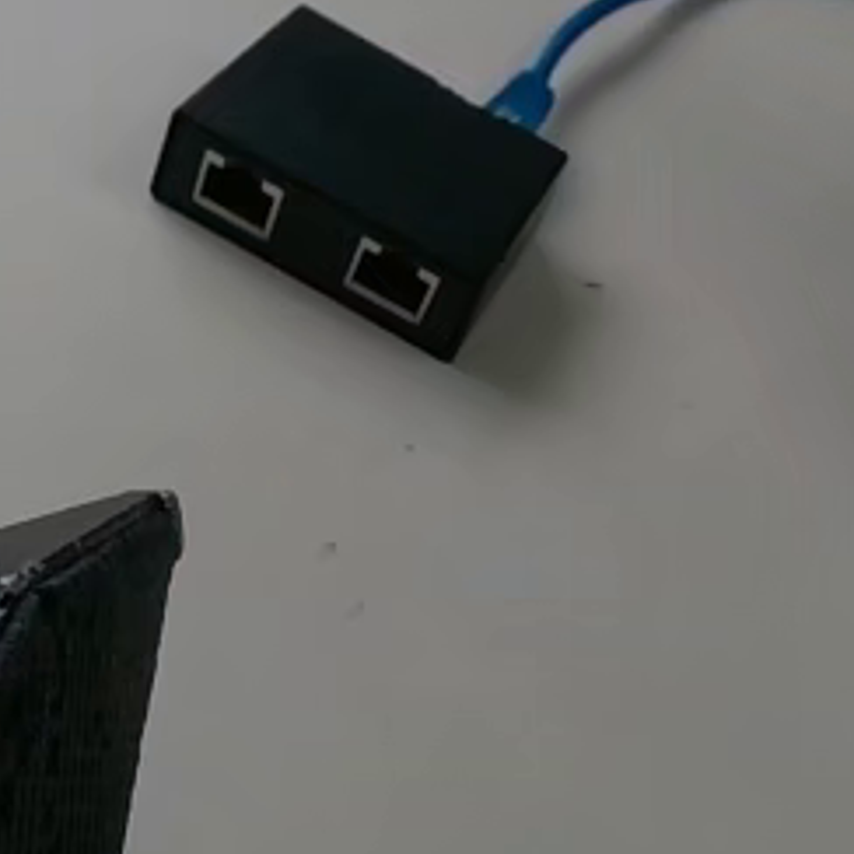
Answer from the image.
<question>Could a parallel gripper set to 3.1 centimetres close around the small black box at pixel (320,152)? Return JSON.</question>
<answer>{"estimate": false}</answer>
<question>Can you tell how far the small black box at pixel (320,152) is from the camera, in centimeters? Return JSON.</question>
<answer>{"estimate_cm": 22}</answer>
